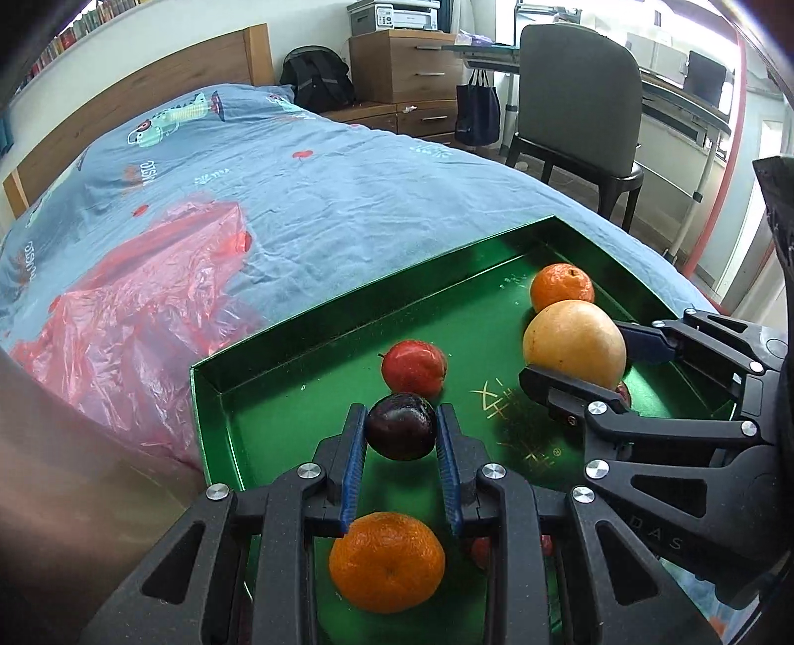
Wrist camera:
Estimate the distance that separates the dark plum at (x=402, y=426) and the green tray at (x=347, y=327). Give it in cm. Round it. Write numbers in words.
Eleven centimetres

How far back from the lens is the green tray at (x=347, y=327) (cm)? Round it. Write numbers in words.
Twenty centimetres

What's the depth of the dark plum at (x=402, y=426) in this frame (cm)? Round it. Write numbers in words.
Ten centimetres

